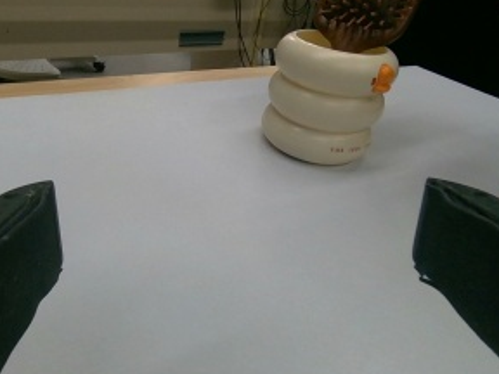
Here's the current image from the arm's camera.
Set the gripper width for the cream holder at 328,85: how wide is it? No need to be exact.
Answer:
That'd be about 10 cm.
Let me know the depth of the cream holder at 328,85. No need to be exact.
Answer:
About 29 cm from the camera.
